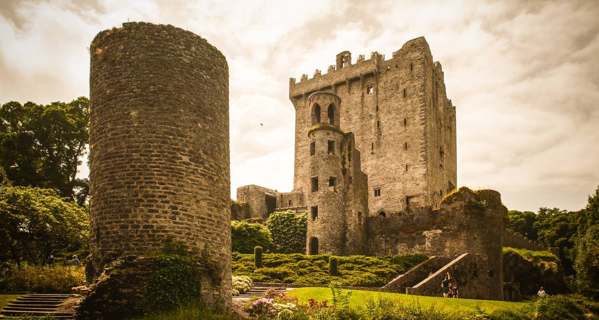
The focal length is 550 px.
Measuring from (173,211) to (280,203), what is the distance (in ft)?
128

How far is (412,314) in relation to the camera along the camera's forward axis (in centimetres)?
1533

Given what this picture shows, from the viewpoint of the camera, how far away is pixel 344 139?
3856 centimetres

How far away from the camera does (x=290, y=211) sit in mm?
42094

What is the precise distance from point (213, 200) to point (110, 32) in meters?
5.01

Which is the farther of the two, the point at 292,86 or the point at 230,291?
the point at 292,86

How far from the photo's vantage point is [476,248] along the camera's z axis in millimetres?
31109

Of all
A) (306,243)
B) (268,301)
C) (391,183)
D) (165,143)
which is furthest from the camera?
(391,183)

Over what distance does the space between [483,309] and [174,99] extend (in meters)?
12.2

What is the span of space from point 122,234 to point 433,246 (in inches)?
967

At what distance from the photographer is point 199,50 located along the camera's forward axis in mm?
14352

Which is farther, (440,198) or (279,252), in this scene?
(440,198)

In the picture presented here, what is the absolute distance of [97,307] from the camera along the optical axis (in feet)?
38.5

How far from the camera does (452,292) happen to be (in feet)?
81.8

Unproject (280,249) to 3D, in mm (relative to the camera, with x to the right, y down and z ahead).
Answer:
(-1315, 6348, 38750)

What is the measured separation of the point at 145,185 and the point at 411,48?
42591mm

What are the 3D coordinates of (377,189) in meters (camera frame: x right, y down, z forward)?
(7.00, 2.61, 49.31)

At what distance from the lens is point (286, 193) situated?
52.7 m

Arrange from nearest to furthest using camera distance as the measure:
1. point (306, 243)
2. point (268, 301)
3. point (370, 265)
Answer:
point (268, 301) → point (370, 265) → point (306, 243)

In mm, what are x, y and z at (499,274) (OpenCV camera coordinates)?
(11230, 6415, 30688)

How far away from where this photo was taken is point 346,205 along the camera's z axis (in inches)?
1442

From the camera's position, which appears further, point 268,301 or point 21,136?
point 21,136

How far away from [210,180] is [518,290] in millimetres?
27548
